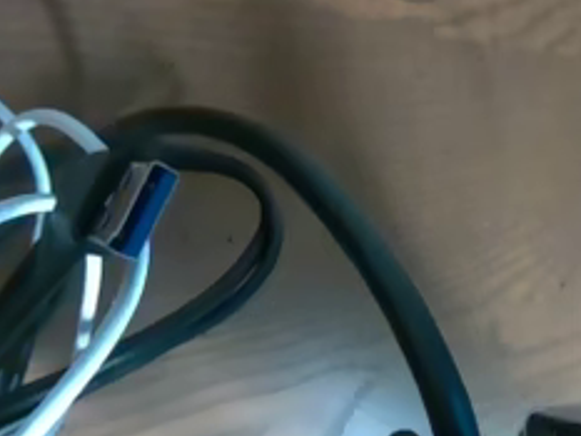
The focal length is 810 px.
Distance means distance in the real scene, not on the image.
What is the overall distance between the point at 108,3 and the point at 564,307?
0.465 m

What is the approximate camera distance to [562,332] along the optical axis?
2.064 ft

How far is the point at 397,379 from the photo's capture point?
0.448 metres

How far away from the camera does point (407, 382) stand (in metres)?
0.455

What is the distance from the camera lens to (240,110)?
0.332 m

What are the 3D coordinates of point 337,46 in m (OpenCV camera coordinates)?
(0.022, -0.077, 0.368)

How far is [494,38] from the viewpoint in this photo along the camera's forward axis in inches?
18.77

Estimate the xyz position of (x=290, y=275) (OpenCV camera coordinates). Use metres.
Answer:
(0.002, 0.025, 0.368)

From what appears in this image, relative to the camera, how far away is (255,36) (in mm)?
331

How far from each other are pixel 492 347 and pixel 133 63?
338 millimetres

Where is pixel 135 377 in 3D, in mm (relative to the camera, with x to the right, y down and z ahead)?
(-53, 57, 313)

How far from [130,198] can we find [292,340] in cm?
18.8

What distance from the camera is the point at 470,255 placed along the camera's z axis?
0.491 metres

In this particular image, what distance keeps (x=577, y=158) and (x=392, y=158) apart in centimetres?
25.4

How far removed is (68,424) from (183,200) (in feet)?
0.281

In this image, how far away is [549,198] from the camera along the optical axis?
573 mm

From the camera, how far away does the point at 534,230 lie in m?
0.558
